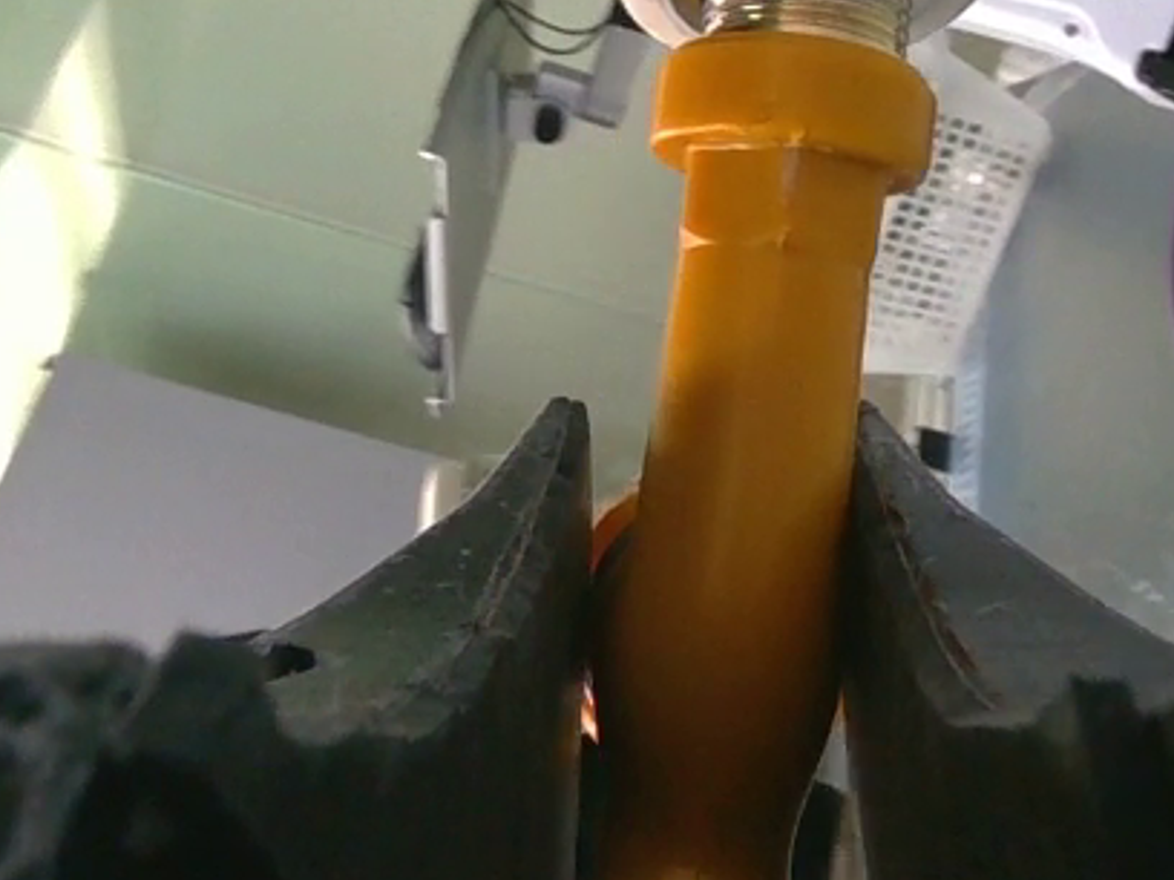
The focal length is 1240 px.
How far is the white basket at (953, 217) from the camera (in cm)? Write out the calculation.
True span ≈ 21.9 cm
Opposite edges: (932, 374), (984, 74)
Span in pixels = sqrt((984 - 932)^2 + (374 - 74)^2) = 304 px
Distance from the camera = focal length * true span / span in pixels = 1240 * 21.9 / 304 = 89.3 cm
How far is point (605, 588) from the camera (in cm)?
11.1
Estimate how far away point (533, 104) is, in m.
0.887
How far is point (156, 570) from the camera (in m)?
1.902
